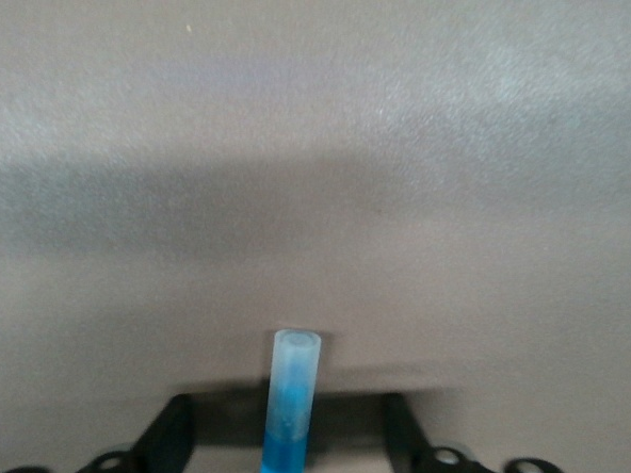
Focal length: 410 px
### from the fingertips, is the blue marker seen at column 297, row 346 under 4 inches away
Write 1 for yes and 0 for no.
1

